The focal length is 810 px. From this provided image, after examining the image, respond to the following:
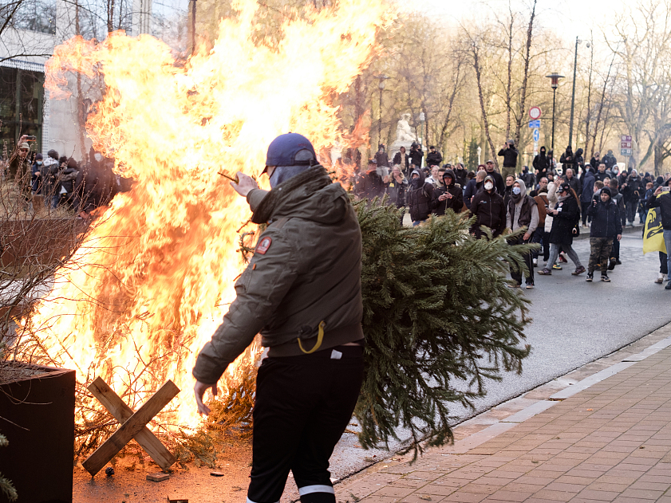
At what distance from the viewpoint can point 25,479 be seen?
3.49m

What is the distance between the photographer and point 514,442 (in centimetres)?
605

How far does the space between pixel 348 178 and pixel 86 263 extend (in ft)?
30.6

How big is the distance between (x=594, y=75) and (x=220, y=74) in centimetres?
4784

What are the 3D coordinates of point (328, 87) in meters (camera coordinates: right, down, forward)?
(-0.05, -1.24, 6.09)

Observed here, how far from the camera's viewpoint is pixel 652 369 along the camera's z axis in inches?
346

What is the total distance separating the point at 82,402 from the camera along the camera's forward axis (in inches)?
194

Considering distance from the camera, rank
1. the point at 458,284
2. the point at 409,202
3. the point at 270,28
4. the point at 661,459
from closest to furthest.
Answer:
the point at 458,284 < the point at 661,459 < the point at 270,28 < the point at 409,202

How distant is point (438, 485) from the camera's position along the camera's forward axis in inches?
198

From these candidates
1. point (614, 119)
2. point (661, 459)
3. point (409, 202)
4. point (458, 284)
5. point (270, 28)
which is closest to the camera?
point (458, 284)

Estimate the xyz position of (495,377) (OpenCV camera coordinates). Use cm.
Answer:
(96, 76, 491)

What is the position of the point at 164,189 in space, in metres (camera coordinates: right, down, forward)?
(-1.19, -0.43, 5.64)

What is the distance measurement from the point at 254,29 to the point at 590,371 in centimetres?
532

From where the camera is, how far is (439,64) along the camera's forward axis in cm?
3518

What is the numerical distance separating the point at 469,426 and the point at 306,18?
3.50 metres

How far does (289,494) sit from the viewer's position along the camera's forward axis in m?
4.83

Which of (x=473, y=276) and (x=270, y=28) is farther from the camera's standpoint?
(x=270, y=28)

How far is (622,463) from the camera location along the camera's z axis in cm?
538

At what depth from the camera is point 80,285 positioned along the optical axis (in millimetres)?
5518

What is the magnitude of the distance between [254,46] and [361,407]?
9.39 ft

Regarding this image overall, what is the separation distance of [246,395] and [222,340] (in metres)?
2.67

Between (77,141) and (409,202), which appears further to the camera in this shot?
(77,141)

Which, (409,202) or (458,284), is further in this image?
(409,202)
